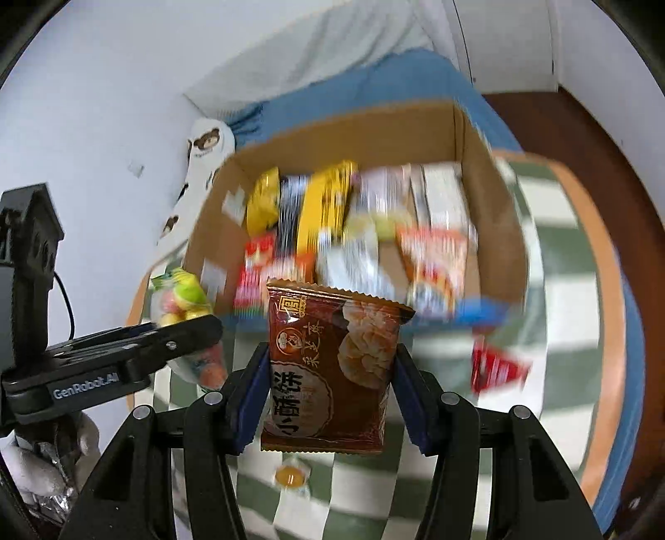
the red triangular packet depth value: 9 in
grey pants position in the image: not in view
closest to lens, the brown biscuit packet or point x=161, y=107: the brown biscuit packet
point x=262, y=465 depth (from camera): 12 in
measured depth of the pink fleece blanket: no pink fleece blanket in view
